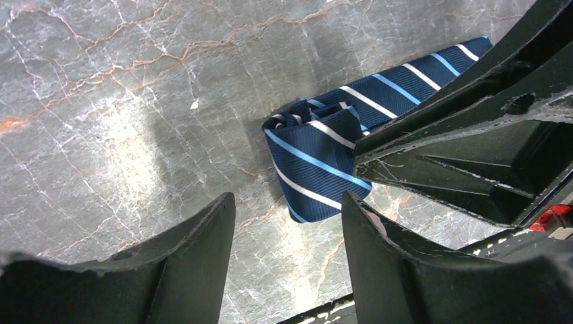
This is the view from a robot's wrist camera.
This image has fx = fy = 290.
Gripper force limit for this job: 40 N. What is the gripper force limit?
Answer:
The gripper force limit is 40 N.
Guess how far the spot at (263, 279) is from the lens. Round it.
Answer:
Around 20 cm
How much farther away does the spot at (396, 103) sit than the spot at (219, 296)? Round it.
Answer:
Around 9 cm
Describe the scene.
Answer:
A striped necktie lies partly bundled on a grey, cracked-looking surface with brownish veins. Two dark gripper fingers reach in from the bottom edge, and a large black object with flat, angled parts covers part of the right side. A bit of red shows near the lower right edge.
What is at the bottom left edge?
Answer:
A dark gripper finger
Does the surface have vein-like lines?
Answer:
Yes, brownish ones
